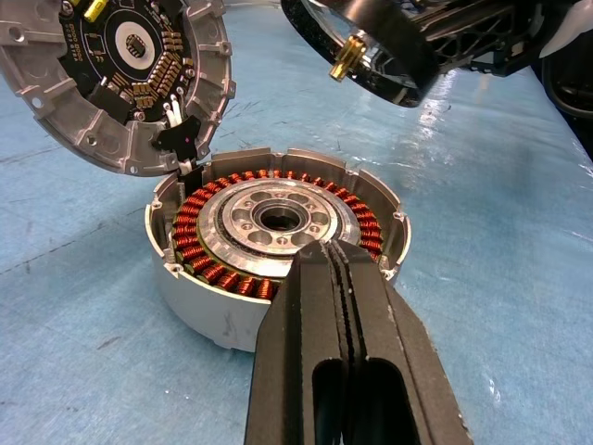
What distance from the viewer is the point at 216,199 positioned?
0.478 ft

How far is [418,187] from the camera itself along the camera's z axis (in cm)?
22.6

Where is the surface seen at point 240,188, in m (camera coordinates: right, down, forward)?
(-0.024, -0.014, 0.152)

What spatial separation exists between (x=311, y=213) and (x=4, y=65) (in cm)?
10.3

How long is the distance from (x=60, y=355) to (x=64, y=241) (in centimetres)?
5.9

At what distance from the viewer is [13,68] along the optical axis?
9.6 cm

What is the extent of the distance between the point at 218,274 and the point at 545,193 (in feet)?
0.741

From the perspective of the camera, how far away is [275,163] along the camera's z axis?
17.5 centimetres

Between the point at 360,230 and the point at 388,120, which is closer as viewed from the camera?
the point at 360,230

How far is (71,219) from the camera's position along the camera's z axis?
0.550ft

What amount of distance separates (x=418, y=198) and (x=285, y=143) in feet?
0.327

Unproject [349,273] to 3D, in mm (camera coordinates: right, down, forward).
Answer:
(11, 11, 76)

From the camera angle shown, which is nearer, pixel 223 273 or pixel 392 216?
pixel 223 273

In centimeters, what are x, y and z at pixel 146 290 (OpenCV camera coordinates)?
(-5.8, 2.6, 13.9)

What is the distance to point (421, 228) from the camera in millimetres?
191

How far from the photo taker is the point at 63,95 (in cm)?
10.8

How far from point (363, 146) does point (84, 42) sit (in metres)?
0.191

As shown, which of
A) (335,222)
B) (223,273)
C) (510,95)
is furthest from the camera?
(510,95)

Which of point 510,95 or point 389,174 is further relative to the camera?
point 510,95

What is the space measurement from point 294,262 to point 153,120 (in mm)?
93

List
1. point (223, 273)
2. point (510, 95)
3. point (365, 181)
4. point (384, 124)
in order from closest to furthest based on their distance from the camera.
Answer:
point (223, 273) < point (365, 181) < point (384, 124) < point (510, 95)

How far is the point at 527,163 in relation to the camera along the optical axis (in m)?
0.274

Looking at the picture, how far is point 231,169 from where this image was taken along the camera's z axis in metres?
0.168
